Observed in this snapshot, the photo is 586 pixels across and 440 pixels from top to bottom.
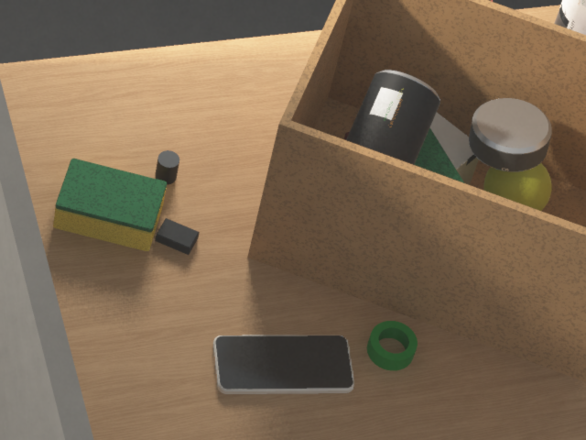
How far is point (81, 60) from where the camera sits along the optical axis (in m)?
2.32

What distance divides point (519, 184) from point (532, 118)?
7.2 centimetres

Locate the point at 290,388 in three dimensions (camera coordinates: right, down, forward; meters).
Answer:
(-0.002, 0.170, 2.087)

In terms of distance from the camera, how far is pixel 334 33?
7.036 ft

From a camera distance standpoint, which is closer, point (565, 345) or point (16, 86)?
point (565, 345)

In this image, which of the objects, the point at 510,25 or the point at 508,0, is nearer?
the point at 510,25

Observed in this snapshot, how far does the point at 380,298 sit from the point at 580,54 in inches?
13.02

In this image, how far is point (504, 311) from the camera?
2117 millimetres

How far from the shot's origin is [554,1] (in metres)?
3.61

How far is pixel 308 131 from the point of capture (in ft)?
6.62

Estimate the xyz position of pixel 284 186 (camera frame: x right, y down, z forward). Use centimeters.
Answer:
(-0.9, -3.4, 208.5)

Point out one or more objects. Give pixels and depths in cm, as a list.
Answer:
- cap (168, 167): 220.8 cm

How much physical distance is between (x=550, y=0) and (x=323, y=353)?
163.5 cm

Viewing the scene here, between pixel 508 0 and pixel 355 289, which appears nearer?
pixel 355 289

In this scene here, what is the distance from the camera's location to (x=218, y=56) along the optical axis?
2.36m

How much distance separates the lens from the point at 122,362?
2084 mm

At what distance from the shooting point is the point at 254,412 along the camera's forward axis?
6.799ft

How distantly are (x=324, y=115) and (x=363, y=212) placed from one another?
0.28 meters
